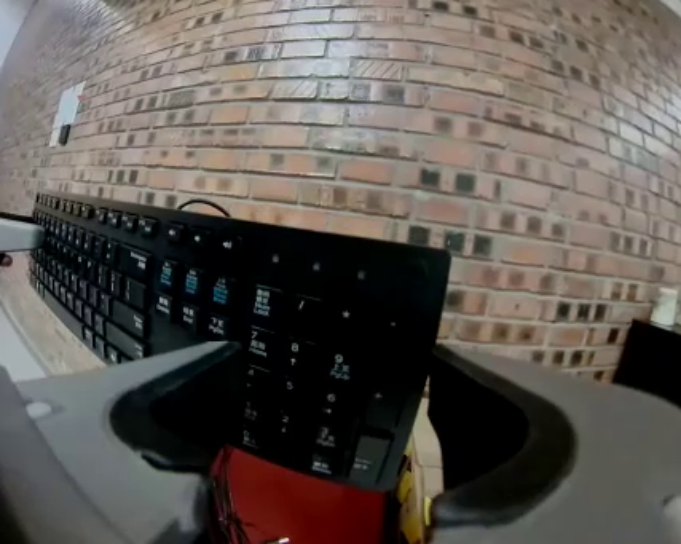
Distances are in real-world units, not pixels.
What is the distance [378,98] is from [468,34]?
296mm

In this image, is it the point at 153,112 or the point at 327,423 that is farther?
the point at 153,112

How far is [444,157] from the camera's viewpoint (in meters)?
0.430

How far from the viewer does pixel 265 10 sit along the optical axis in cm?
40.8

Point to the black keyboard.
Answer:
[220,281]

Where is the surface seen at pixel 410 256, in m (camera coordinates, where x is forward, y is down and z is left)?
(0.088, -0.006, -0.026)

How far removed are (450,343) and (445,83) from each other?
560 millimetres

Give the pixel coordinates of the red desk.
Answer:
(318, 533)

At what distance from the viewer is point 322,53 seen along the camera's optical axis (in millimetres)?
419

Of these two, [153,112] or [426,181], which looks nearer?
[426,181]

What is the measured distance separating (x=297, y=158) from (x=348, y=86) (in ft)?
0.657

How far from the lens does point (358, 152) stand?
0.452 m

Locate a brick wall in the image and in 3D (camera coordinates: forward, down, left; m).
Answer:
(460, 88), at (0.396, -0.383, -0.267)

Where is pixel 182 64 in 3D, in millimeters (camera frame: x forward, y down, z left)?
(464, -597, 472)

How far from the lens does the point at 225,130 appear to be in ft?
1.583

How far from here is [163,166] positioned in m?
0.523

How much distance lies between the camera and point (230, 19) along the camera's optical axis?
423 mm

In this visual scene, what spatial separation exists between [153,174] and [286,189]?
42.1 centimetres

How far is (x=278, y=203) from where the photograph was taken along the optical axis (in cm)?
49.4
